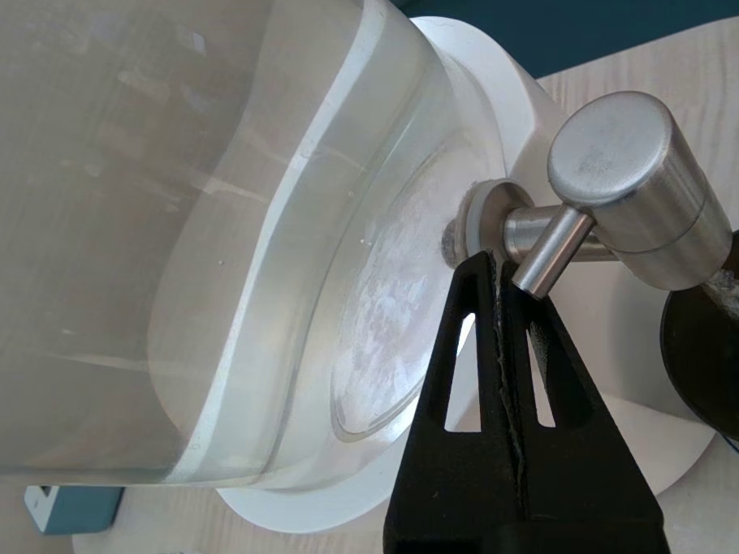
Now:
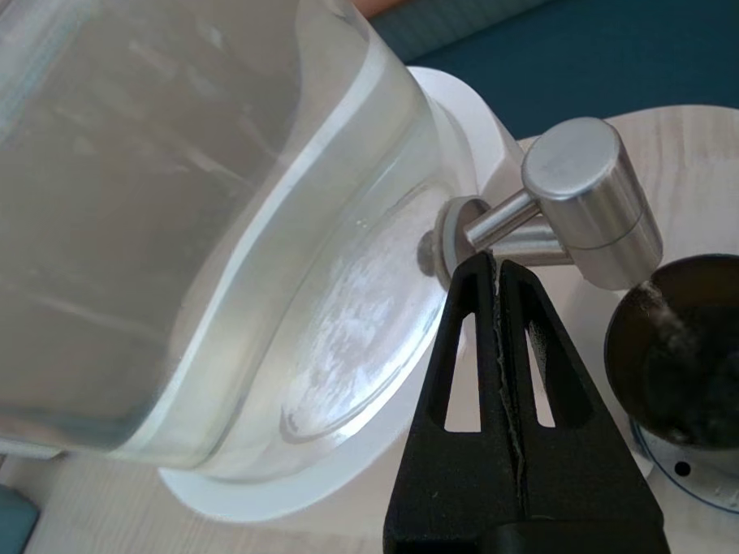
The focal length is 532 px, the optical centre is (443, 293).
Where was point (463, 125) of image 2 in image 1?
[486, 86]
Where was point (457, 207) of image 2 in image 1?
[484, 192]
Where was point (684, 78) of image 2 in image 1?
out of view
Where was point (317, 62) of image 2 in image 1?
[298, 43]
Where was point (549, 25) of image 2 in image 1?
out of view
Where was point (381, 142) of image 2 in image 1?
[387, 124]
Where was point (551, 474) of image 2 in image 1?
on the gripper
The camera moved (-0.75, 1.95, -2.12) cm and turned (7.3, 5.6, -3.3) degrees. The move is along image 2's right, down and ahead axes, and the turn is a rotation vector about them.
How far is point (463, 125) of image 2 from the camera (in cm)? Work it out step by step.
Same point in image 1: (486, 86)
Lens distortion: small
With the camera's turn undone = (486, 86) rotated by (-7.3, -5.6, 3.3) degrees = (443, 163)
Disparity in y = 163 - 125 = 38 px
Pixels from centre = 163 - 293 = -130 px
Depth = (focal length * move down - pixels from centre * move ahead) / disparity = (532 * 1.95 - (-130) * (-2.12)) / 38 = (1037.4 - 275.6) / 38 = 761.8 / 38 = 20.0 cm
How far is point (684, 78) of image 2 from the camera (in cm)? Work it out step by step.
Same point in image 1: out of view, so can't triangulate
Depth by eye ≈ 80.2 cm
